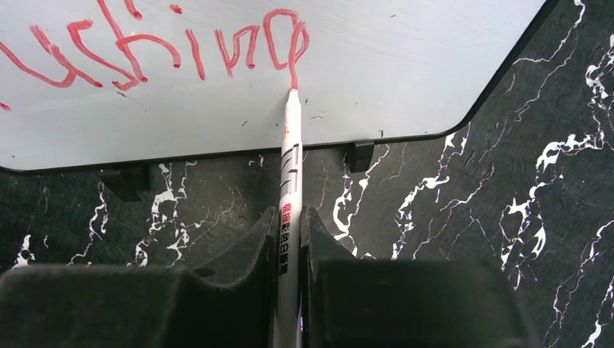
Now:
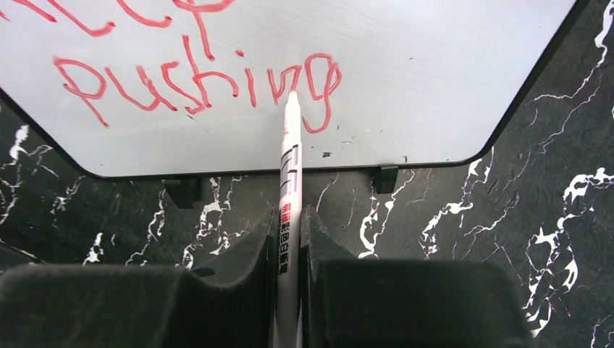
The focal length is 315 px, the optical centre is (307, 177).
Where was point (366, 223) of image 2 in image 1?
[339, 204]
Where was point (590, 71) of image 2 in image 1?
[567, 32]
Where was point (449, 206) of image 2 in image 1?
[425, 181]
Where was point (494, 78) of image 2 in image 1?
[484, 41]
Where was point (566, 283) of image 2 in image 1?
[535, 250]
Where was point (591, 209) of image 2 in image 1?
[560, 176]
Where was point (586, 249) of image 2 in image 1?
[554, 215]
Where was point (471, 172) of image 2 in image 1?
[448, 144]
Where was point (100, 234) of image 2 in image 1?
[28, 237]
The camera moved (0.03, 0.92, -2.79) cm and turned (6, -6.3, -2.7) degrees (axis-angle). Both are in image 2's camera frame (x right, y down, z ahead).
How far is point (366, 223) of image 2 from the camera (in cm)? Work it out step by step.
In image 1: (339, 204)
Lens distortion: small
Without the rotation = (339, 204) rotated by (-6, 6.3, 2.7) degrees = (373, 241)
Disparity in y = 241 - 223 = 18 px
Pixels from centre = 241 - 177 = 64 px
Depth = (focal length * move down - pixels from centre * move ahead) / disparity = (315 * 0.92 - 64 * (-2.79)) / 18 = (289.8 - (-178.56)) / 18 = 468.36 / 18 = 26.0 cm
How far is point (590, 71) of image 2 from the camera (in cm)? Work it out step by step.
In image 1: (567, 32)
Lens distortion: small
Without the rotation = (567, 32) rotated by (-6, 6.3, 2.7) degrees = (625, 71)
Disparity in x = 625 - 590 = 35 px
Pixels from centre = 625 - 307 = 318 px
Depth = (focal length * move right - pixels from centre * move ahead) / disparity = (315 * 0.03 - 318 * (-2.79)) / 35 = (9.45 - (-887.22)) / 35 = 896.67 / 35 = 25.6 cm
